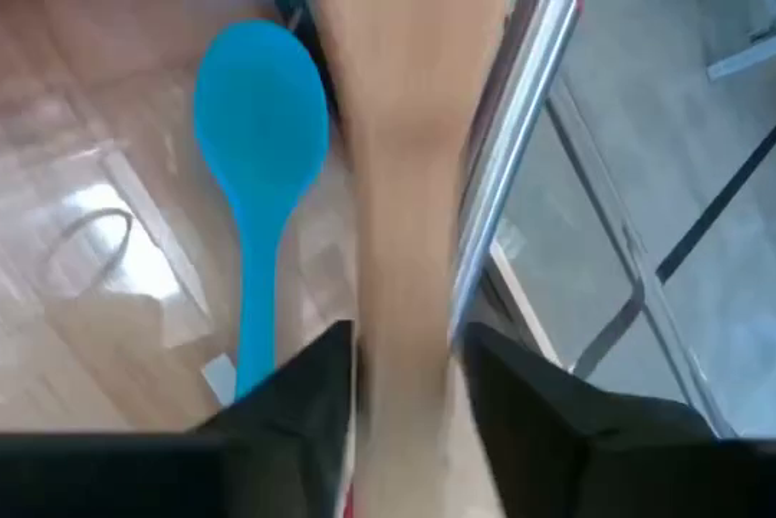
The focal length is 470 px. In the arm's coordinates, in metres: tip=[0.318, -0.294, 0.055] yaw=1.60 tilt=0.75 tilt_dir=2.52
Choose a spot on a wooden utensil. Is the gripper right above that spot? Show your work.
Wooden utensil: at (410, 48)
Spot straight below the gripper: (413, 340)
Error right in the image ≈ -0.023 m
Error up in the image ≈ 0.049 m
Image right, in the arm's axes = (cos(yaw), sin(yaw)) = (cos(1.60), sin(1.60)) = (-0.029, 1.000)
Image up, in the arm's axes = (-sin(yaw), cos(yaw)) = (-1.000, -0.029)
Move = error right × image right + error up × image up = -0.023 × (-0.029, 1.000) + 0.049 × (-1.000, -0.029) = (-0.048, -0.024) m
Goal = tip + move = (0.318, -0.294) + (-0.048, -0.024) = (0.270, -0.318) m
Length of the move = √((-0.048)² + (-0.024)²) = 0.054 m
Lined up (within 0.02 m)? 0.054 ≥ 0.02, so no
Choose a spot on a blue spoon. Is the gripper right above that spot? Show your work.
Blue spoon: at (259, 95)
Spot straight below the gripper: (413, 340)
Error right in the image ≈ -0.028 m
Error up in the image ≈ 0.078 m
Image right, in the arm's axes = (cos(yaw), sin(yaw)) = (cos(1.60), sin(1.60)) = (-0.029, 1.000)
Image up, in the arm's axes = (-sin(yaw), cos(yaw)) = (-1.000, -0.029)
Move = error right × image right + error up × image up = -0.028 × (-0.029, 1.000) + 0.078 × (-1.000, -0.029) = (-0.077, -0.030) m
Goal = tip + move = (0.318, -0.294) + (-0.077, -0.030) = (0.241, -0.324) m
Length of the move = √((-0.077)² + (-0.030)²) = 0.083 m
Lined up (within 0.02 m)? 0.083 ≥ 0.02, so no
